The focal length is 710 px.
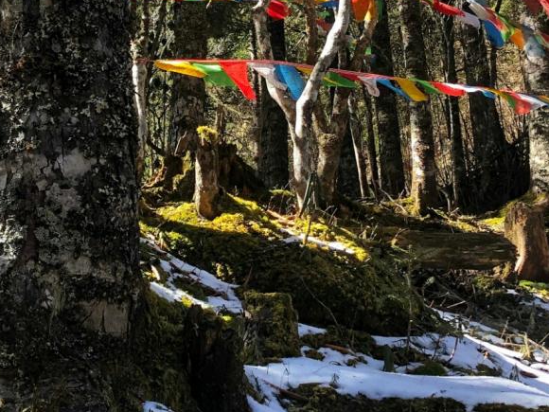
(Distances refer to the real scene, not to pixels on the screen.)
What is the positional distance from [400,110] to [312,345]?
15305 millimetres

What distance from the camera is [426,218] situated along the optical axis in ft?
28.6

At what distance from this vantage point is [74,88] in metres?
2.33

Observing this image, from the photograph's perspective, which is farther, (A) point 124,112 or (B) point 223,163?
(B) point 223,163

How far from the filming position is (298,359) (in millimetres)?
3986

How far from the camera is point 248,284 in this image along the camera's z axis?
4.86 m

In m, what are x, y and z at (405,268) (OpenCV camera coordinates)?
(1.05, 0.49, 5.93)

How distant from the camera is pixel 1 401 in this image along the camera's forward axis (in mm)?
2132

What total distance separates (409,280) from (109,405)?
3.39 meters

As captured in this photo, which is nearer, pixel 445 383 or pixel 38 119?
pixel 38 119

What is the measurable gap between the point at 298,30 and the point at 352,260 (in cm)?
1105

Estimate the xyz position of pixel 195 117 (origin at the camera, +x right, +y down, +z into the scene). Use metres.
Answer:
(-0.92, -1.02, 8.06)

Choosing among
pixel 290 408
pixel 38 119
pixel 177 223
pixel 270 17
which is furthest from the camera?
pixel 270 17

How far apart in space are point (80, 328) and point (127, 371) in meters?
0.27

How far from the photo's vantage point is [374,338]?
15.1 ft

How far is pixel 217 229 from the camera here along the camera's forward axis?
5.25 m

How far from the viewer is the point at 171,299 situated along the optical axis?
3.65 metres

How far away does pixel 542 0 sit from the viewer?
237 inches

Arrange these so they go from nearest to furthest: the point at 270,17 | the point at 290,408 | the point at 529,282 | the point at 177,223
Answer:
the point at 290,408 < the point at 177,223 < the point at 529,282 < the point at 270,17

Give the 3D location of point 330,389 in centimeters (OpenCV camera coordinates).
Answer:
(26, 89, 357)

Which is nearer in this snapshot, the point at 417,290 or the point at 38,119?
the point at 38,119

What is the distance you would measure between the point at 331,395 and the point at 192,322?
944 millimetres

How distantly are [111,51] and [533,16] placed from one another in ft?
23.5
